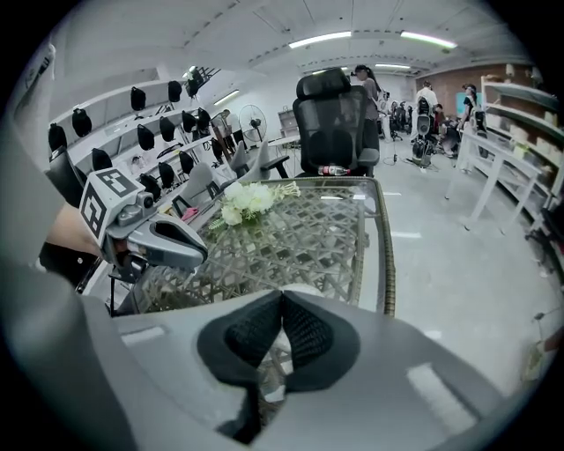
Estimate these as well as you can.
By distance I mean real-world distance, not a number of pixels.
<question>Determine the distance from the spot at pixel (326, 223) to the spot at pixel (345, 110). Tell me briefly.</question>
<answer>Approximately 814 millimetres.</answer>
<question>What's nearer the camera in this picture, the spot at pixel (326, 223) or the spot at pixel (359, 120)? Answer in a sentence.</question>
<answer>The spot at pixel (326, 223) sits closer.</answer>
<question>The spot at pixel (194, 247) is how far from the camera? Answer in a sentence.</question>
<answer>The spot at pixel (194, 247) sits about 172 millimetres away.</answer>
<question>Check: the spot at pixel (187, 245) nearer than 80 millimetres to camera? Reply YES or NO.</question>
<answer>NO</answer>
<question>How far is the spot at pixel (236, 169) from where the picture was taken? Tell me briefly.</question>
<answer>Looks like 1146 millimetres.</answer>
